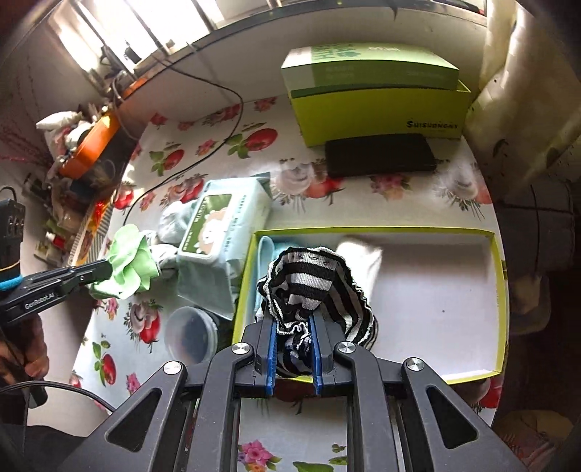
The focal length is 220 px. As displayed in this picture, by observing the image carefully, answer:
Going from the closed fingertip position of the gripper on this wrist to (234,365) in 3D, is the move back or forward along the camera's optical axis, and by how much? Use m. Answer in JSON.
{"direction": "back", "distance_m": 0.059}

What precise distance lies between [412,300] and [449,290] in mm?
46

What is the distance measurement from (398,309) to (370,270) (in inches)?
2.11

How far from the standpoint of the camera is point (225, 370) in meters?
0.07

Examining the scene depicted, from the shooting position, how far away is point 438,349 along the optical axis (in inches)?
6.80

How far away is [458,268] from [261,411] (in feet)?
0.90

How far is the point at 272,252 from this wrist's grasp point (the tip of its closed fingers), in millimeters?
119

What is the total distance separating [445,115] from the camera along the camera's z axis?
23.1cm

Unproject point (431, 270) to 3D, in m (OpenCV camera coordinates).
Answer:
(0.154, 0.026, 0.207)

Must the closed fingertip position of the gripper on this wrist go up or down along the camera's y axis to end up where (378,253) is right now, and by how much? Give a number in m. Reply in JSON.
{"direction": "up", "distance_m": 0.030}

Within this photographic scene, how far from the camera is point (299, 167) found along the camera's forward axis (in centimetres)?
32.8

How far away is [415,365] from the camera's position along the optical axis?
64 mm

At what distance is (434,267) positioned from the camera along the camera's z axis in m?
0.21

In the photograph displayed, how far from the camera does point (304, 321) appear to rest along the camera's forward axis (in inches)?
4.01

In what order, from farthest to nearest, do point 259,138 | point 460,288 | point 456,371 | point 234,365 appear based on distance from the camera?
1. point 259,138
2. point 460,288
3. point 456,371
4. point 234,365

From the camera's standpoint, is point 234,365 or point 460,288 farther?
point 460,288

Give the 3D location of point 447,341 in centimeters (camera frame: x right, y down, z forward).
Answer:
(16.2, 9.7, 17.2)

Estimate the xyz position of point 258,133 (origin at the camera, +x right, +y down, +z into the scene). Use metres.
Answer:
(-0.062, -0.225, 0.399)

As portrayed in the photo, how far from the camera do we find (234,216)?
0.24 metres

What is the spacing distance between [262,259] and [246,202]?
0.07 metres

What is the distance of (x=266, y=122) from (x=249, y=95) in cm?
11.3

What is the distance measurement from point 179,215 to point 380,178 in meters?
0.30

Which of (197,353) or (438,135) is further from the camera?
(438,135)

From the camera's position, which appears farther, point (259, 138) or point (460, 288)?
point (259, 138)

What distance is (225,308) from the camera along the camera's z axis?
23.7 cm

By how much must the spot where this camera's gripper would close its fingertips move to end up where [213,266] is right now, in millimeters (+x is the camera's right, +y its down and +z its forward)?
(-82, -16, 95)

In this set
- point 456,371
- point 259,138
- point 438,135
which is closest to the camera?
point 456,371
